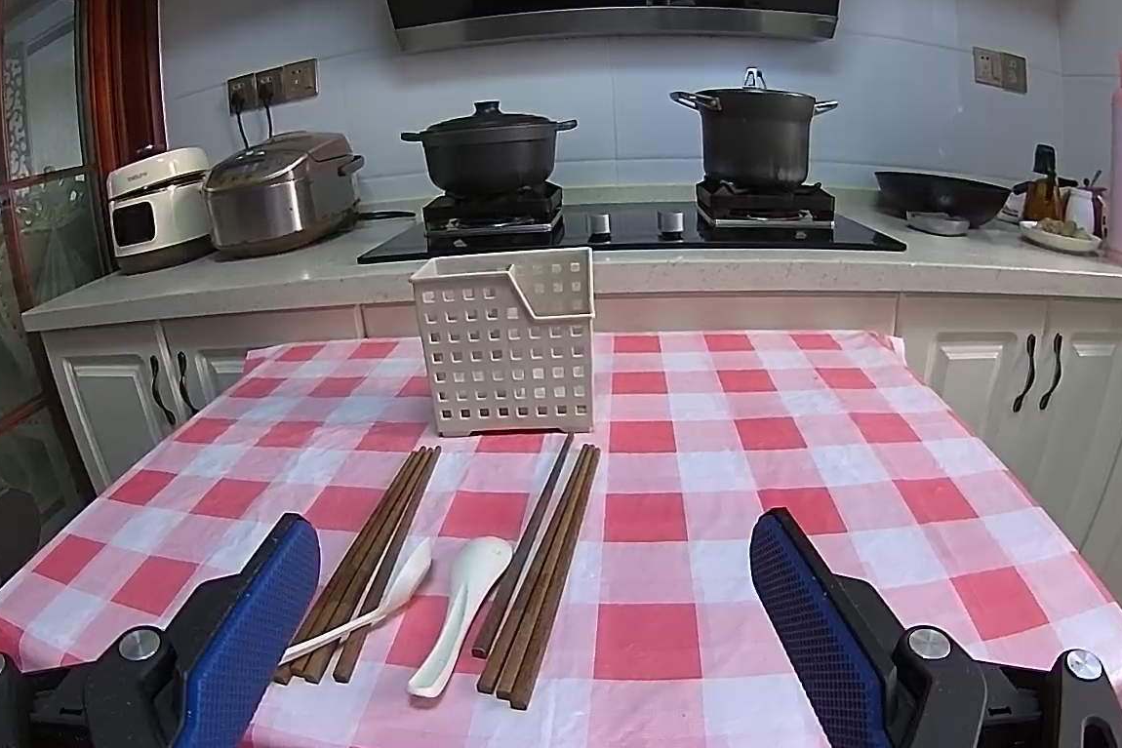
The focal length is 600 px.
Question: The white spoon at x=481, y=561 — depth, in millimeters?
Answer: 355 mm

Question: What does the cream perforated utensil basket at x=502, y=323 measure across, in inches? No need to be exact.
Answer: 6 in

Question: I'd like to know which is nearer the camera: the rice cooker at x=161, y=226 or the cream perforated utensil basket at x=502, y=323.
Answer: the cream perforated utensil basket

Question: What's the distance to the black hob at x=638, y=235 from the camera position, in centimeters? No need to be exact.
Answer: 85 cm

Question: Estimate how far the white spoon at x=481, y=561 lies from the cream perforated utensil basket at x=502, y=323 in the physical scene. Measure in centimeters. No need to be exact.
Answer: 20 cm

